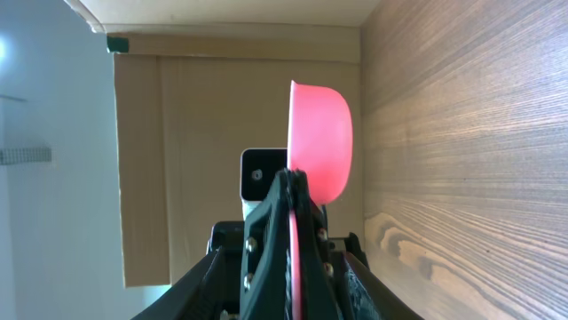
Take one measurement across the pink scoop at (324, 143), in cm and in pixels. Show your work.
Physical span ≈ 3.3 cm
Edge pixels: (287, 143), (351, 143)
Apparent span = 351 − 287 = 64 px
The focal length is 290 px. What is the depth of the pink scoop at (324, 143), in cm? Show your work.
Depth = focal length × physical span ÷ apparent span = 290 × 3.3 ÷ 64 = 15.0 cm
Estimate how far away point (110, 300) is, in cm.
235.5
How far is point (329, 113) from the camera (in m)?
0.15
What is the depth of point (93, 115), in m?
2.26
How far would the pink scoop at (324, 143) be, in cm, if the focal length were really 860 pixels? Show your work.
Depth = focal length × physical span ÷ apparent span = 860 × 3.3 ÷ 64 = 44.3 cm
